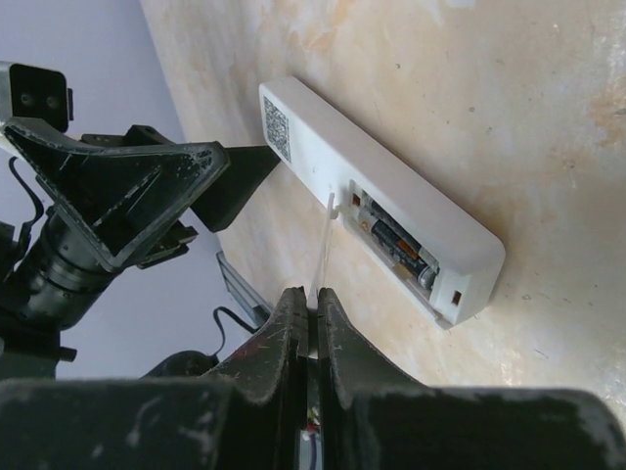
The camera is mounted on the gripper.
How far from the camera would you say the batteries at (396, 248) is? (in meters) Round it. 0.15m.
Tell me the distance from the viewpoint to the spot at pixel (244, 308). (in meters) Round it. 0.67m.
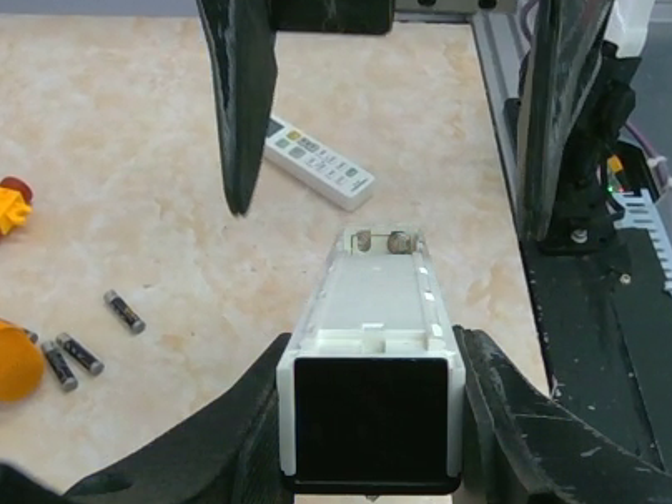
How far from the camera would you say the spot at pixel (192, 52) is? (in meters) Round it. 0.77m.
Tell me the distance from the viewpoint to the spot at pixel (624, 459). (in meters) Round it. 0.08m.
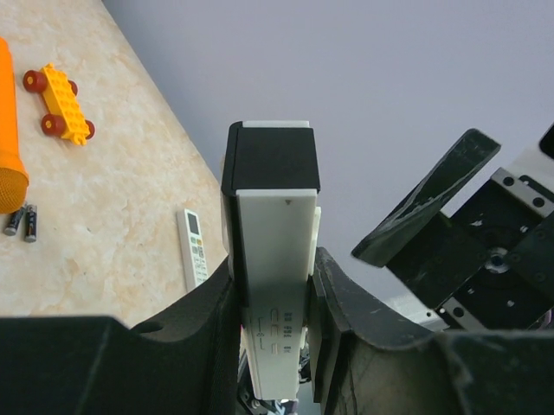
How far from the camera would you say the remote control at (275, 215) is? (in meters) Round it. 0.09m.
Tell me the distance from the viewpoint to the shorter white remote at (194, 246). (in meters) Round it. 0.61m.
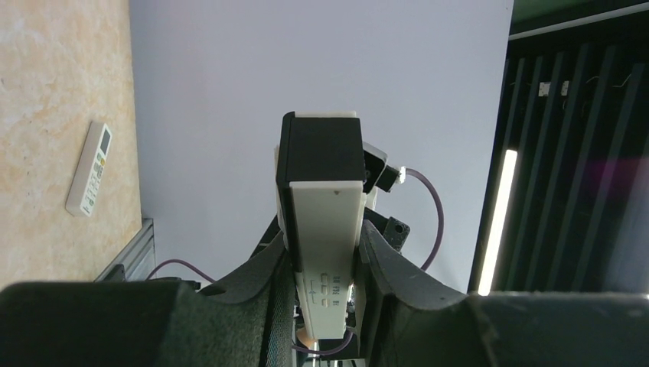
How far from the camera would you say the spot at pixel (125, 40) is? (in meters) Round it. 0.63m.
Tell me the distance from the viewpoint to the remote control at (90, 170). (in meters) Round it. 0.48m.
